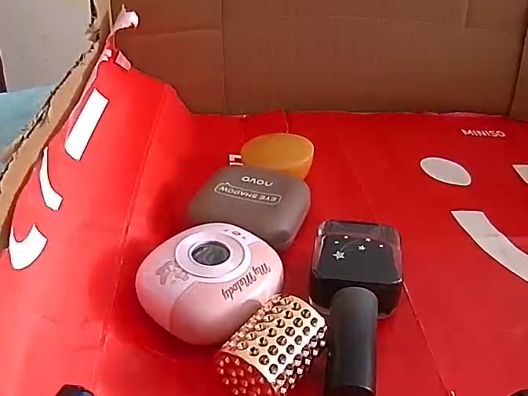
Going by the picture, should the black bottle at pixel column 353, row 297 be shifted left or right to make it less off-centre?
left
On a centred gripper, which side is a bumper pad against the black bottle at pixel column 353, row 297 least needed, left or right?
left
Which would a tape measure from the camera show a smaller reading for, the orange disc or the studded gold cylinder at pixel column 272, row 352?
the studded gold cylinder
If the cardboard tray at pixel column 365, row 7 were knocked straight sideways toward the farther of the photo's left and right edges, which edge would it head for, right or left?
left
